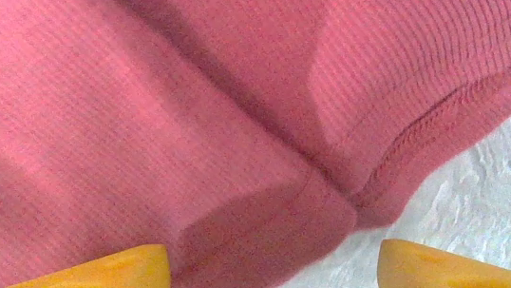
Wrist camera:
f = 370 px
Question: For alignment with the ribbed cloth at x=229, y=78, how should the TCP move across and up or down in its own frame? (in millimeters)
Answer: 11 to the left and 42 up

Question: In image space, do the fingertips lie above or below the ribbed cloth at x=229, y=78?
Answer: below

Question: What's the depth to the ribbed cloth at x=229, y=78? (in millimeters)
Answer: 90

